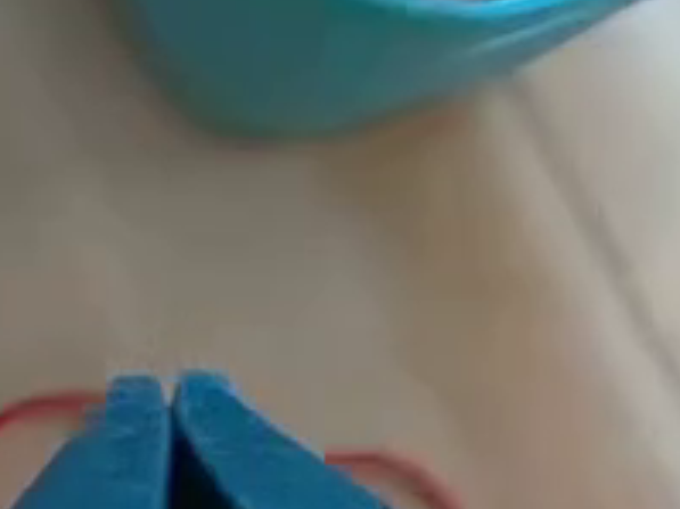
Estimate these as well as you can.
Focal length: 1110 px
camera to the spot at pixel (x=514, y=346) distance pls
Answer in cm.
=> The camera sees the spot at pixel (x=514, y=346) at a depth of 19.7cm.
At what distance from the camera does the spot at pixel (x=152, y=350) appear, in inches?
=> Along the camera's viewing axis, the spot at pixel (x=152, y=350) is 6.6in out.
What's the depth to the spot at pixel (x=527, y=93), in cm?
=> Along the camera's viewing axis, the spot at pixel (x=527, y=93) is 21.6cm out.
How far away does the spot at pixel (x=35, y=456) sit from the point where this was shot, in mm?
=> The distance from the camera to the spot at pixel (x=35, y=456) is 156mm.
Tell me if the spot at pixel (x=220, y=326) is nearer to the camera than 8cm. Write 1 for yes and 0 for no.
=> 0
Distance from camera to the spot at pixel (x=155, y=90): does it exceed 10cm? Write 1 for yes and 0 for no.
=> 1
